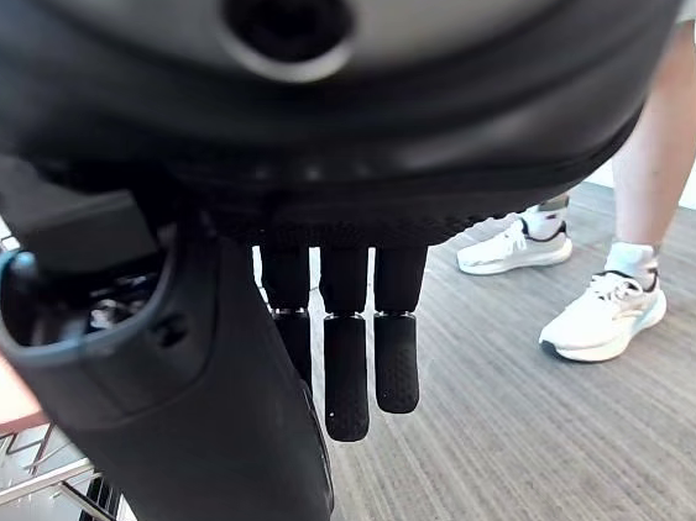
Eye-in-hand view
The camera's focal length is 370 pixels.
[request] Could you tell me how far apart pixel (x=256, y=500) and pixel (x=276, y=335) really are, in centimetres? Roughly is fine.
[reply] 3 cm
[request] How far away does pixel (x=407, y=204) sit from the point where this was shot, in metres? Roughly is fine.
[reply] 0.06 m
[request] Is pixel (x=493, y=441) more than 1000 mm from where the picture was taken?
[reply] no
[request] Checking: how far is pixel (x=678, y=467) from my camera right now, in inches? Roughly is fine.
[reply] 22 in
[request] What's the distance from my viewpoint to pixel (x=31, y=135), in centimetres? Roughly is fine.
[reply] 4 cm
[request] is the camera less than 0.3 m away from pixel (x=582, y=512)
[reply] no
